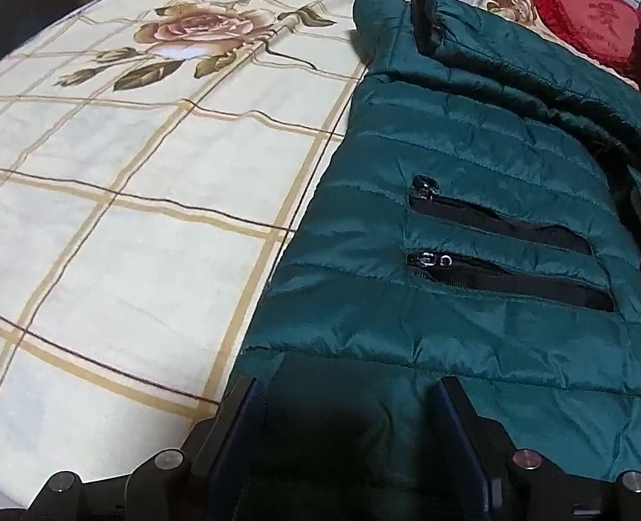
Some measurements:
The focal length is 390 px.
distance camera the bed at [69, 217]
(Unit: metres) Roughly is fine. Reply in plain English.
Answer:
The bed at [69, 217] is at a depth of 0.19 metres.
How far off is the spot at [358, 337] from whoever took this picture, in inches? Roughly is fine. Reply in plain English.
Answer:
Relative to the camera, the spot at [358, 337] sits at a depth of 5 inches.
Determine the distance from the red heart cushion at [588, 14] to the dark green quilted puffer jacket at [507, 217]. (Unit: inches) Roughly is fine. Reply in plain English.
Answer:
A straight line from the red heart cushion at [588, 14] to the dark green quilted puffer jacket at [507, 217] would be 44 inches long.
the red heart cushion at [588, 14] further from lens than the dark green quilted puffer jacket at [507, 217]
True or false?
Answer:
True
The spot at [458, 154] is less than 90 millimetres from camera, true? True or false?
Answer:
False
